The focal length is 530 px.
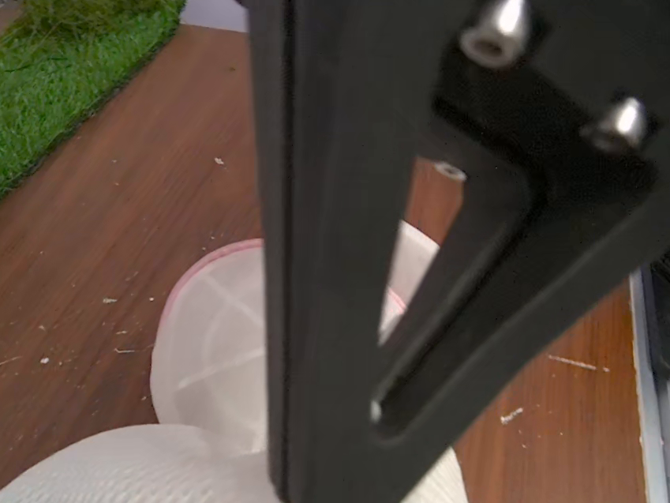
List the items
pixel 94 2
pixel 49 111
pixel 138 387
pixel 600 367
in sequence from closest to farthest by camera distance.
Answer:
1. pixel 138 387
2. pixel 600 367
3. pixel 49 111
4. pixel 94 2

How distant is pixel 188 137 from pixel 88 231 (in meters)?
0.14

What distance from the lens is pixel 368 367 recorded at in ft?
0.23

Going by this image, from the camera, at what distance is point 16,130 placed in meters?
0.49

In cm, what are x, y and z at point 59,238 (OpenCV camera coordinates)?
(-21.7, -0.7, 41.8)

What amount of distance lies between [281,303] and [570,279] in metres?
0.04

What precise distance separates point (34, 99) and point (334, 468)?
1.795 feet

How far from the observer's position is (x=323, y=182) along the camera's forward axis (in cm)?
6.3

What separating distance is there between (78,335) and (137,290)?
50 mm

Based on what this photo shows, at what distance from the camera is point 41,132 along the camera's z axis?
48.8 cm

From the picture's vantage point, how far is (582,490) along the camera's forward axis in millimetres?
293

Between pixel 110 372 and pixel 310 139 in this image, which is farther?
pixel 110 372

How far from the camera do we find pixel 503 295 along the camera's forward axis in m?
0.08

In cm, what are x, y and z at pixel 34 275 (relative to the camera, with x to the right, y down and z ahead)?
(-22.4, 1.9, 39.1)

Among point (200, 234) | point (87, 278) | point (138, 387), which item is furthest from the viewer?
point (200, 234)

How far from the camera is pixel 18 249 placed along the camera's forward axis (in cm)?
40.7

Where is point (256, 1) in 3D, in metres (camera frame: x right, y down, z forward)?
(-0.011, -0.032, 0.080)

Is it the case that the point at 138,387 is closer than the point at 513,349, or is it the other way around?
the point at 513,349

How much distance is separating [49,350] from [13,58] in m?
0.35

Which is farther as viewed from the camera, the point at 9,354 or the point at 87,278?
the point at 87,278

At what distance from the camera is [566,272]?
0.08 metres

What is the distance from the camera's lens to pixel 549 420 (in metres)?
0.32

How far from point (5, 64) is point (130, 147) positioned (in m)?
0.17
